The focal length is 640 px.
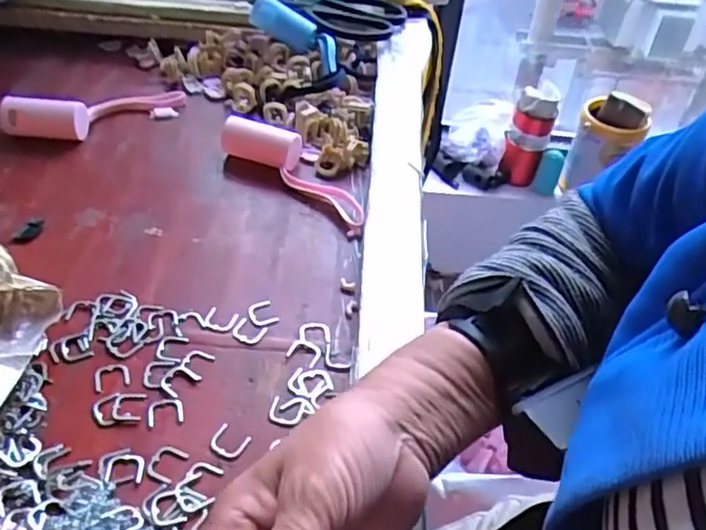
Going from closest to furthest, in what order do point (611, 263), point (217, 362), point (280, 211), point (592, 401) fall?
point (592, 401) → point (611, 263) → point (217, 362) → point (280, 211)

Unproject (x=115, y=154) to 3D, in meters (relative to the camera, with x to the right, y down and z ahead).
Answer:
(-0.198, -0.092, 0.534)

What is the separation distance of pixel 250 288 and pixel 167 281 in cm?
5.7

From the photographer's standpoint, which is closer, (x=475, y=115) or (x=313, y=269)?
(x=313, y=269)

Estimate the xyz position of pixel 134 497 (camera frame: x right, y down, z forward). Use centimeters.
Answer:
(-11.1, 11.8, 32.6)

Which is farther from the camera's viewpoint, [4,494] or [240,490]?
[4,494]

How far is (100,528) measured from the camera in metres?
0.309

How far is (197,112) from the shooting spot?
1.956 ft

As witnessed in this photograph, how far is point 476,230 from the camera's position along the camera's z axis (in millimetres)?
1324

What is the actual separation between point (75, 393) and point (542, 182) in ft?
3.645

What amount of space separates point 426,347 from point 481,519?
0.200 m

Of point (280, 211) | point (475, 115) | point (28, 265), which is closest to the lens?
point (28, 265)

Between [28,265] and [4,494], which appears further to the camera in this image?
[28,265]

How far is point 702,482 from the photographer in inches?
6.44

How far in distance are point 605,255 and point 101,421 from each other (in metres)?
0.286

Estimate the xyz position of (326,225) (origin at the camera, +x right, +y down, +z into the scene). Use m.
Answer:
(-0.021, -0.031, 0.492)

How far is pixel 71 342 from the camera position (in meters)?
0.393

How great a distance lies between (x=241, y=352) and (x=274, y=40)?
37.2 centimetres

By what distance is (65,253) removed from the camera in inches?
17.65

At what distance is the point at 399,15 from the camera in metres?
0.666

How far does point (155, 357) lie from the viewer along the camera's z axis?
0.390 meters

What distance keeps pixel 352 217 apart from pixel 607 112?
891mm

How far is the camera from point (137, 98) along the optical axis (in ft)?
1.964
